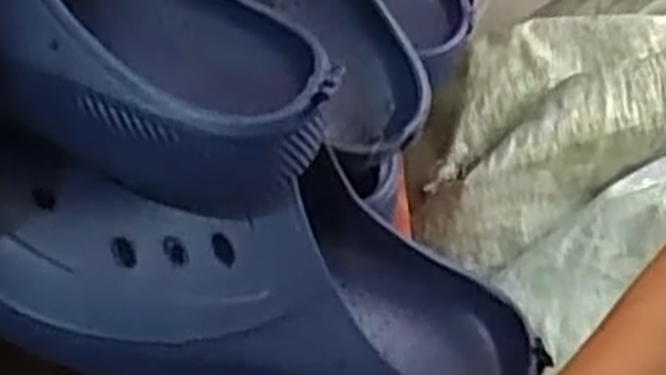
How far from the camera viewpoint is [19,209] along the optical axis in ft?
1.38

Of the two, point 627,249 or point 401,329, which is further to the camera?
point 627,249

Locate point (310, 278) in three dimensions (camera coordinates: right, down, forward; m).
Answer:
(-0.009, 0.037, 0.426)

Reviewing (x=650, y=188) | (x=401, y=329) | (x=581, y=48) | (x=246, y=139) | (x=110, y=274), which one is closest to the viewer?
(x=246, y=139)

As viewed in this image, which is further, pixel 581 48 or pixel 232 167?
pixel 581 48

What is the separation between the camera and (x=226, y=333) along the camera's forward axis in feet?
1.39

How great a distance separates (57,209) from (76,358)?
0.200 feet

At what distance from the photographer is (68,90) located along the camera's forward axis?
37.4cm

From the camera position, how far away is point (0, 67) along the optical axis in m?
0.37

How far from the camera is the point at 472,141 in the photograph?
942mm

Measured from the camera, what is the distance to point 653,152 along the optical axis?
916 millimetres

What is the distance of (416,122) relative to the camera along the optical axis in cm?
49.5

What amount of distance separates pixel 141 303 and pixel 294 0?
0.600 ft

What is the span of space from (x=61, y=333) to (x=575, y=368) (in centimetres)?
20.2

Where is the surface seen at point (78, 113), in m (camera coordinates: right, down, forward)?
(-0.094, -0.027, 0.381)

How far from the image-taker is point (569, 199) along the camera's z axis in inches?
36.31

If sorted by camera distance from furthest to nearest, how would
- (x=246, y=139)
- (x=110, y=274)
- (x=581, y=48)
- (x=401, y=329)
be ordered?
(x=581, y=48)
(x=401, y=329)
(x=110, y=274)
(x=246, y=139)

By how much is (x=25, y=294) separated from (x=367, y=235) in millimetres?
162

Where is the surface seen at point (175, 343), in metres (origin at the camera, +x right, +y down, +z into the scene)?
(-0.063, 0.063, 0.422)

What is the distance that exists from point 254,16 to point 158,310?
125 mm

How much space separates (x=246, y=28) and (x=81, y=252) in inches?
4.40

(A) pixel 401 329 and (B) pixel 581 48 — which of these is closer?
(A) pixel 401 329

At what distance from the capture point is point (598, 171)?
91.6 centimetres
